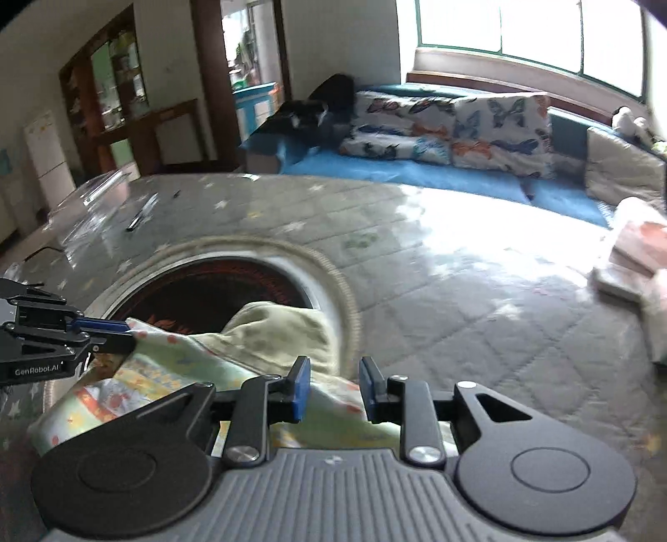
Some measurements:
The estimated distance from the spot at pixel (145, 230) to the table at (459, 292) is 43.7 centimeters.
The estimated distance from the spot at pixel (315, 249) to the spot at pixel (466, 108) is 156.3 centimeters.
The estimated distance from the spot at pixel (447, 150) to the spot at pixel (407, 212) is 133.6 centimeters.
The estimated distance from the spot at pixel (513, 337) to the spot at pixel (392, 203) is 24.0 centimeters.
